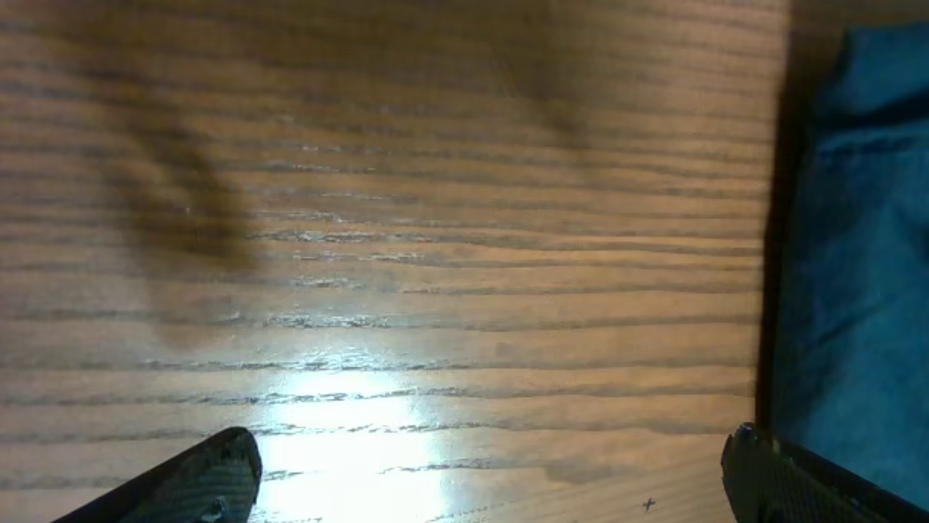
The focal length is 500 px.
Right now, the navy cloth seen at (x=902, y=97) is 17.3 cm from the gripper tips.
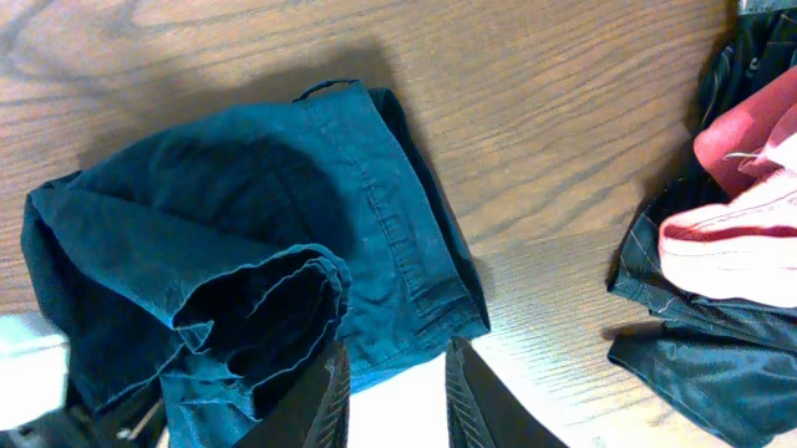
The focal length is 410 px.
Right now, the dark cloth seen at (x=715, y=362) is 34.0 cm from the gripper tips.
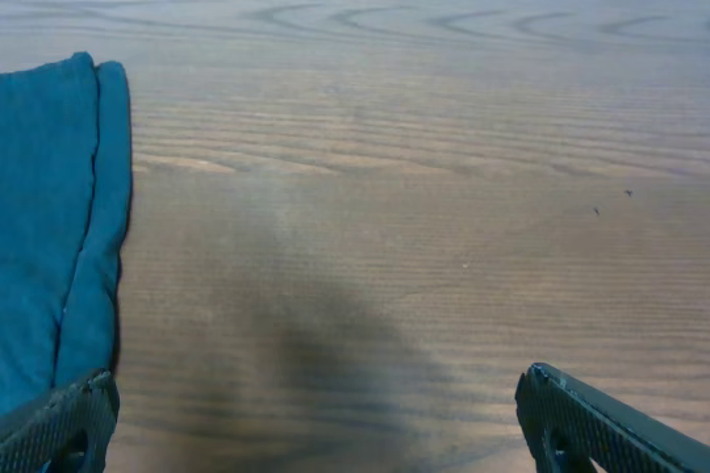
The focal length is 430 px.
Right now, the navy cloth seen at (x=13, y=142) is 31.6 cm from the gripper tips.
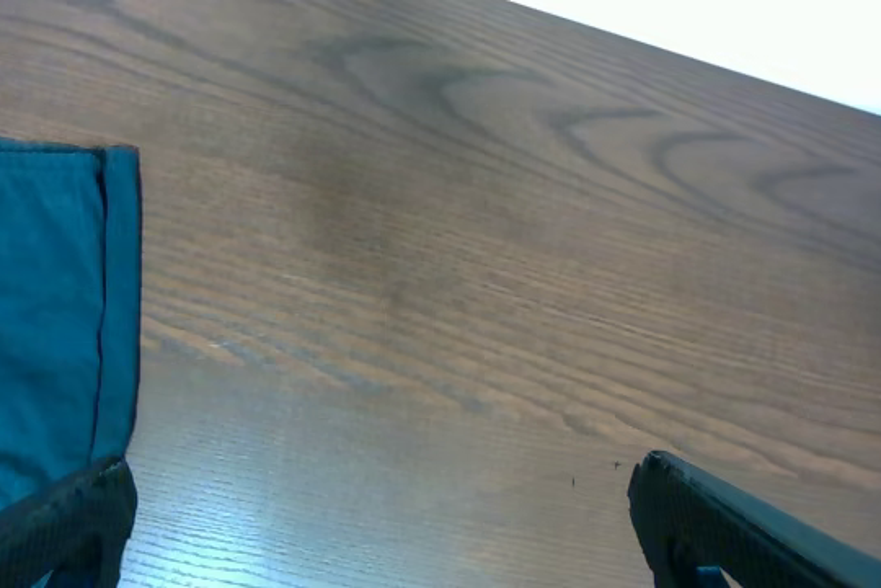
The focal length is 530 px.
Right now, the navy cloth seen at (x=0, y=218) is 37.5 cm from the gripper tips.
